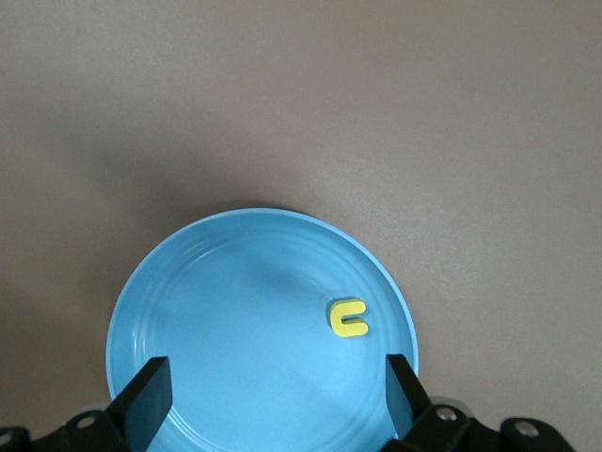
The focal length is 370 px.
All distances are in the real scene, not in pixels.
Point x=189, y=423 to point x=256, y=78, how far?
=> approximately 23.9cm
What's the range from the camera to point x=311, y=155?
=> approximately 24.5cm
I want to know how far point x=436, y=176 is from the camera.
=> approximately 24.4cm
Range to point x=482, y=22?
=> approximately 23.8cm
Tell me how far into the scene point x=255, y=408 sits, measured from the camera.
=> approximately 25.0cm
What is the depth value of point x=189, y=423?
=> approximately 24.9cm
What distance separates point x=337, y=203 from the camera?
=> approximately 24.6cm
